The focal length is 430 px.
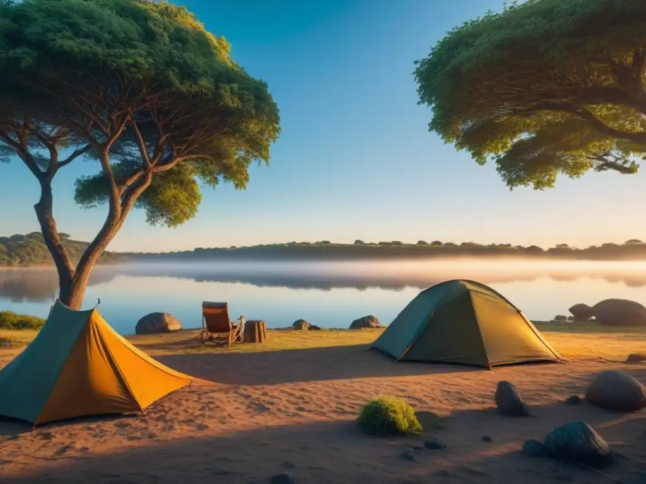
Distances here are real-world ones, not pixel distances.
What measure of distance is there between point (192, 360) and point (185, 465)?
6.62 metres

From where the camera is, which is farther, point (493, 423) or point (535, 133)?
point (535, 133)

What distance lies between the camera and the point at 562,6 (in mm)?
10625

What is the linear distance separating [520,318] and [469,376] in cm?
252

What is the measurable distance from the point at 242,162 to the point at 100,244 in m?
6.17

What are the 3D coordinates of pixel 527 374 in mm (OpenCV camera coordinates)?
(4272, 2771, 9039)

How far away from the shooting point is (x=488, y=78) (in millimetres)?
12047

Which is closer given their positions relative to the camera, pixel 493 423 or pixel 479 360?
pixel 493 423

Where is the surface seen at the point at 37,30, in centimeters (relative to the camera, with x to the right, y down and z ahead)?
(-757, -562, 1149)

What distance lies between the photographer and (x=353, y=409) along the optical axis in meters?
6.89

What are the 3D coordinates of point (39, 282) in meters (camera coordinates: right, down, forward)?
(-36.78, 5.20, 56.19)

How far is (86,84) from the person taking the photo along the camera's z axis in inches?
512

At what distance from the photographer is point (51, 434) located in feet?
18.9

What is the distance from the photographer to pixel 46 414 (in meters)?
6.17

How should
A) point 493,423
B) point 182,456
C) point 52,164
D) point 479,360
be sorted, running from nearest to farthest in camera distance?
point 182,456, point 493,423, point 479,360, point 52,164

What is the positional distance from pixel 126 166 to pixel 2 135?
443 cm

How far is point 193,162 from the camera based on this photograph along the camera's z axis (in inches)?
760

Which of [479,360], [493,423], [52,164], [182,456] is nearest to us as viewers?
[182,456]

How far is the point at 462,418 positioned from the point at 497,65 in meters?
9.33

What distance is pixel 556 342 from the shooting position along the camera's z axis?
13680 mm

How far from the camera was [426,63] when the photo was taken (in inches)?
562

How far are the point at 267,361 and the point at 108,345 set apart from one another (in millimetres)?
4635

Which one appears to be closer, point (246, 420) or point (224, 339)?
point (246, 420)
